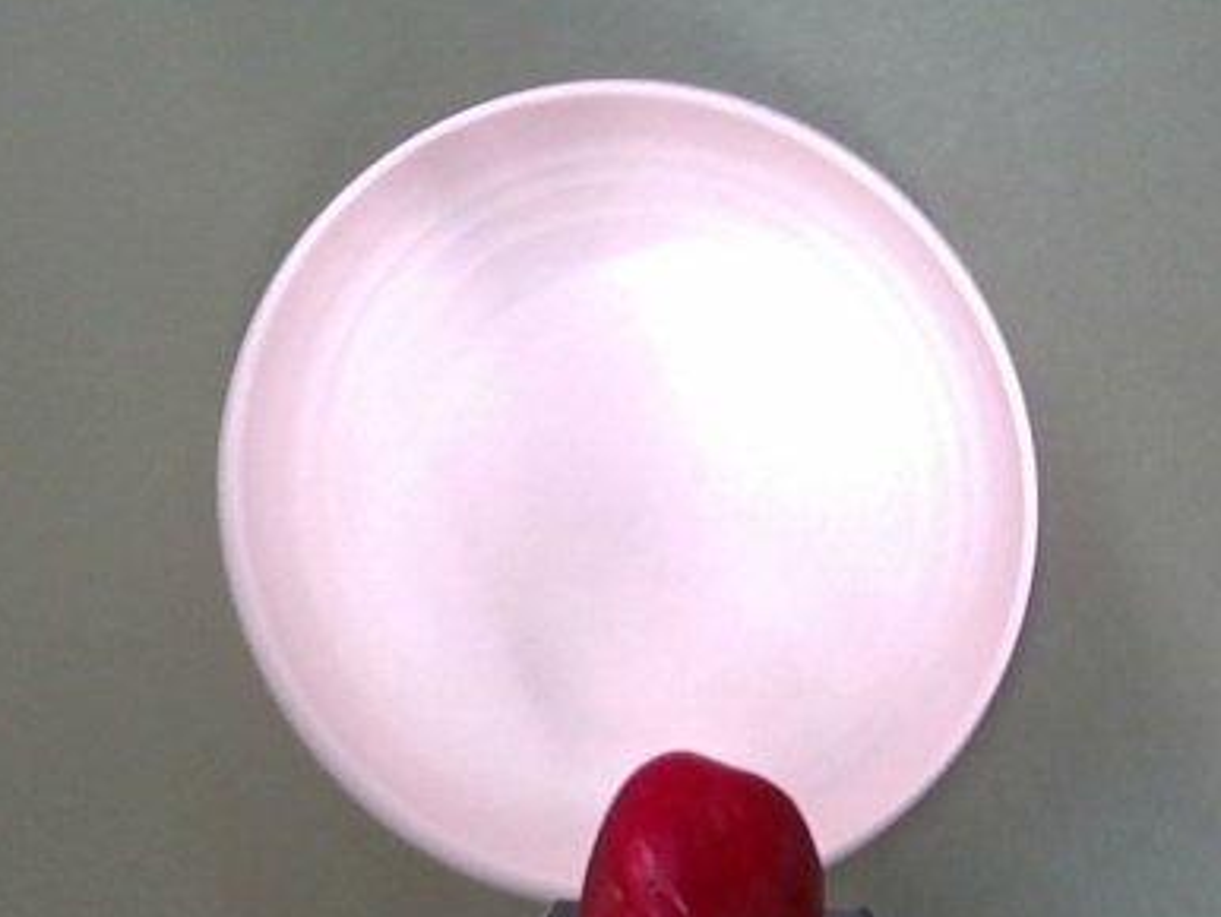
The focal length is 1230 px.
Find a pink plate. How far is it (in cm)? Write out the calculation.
Position in the image: (627, 437)
Endpoints: (226, 534), (1025, 427)
Apparent span = sqrt((1025 - 226)**2 + (534 - 427)**2) = 806 px
Real span ~ 19.6 cm
Depth = focal length * real span / apparent span = 1230 * 19.6 / 806 = 29.9 cm
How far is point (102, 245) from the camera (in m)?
0.324
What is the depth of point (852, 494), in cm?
30.9
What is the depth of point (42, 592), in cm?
34.2
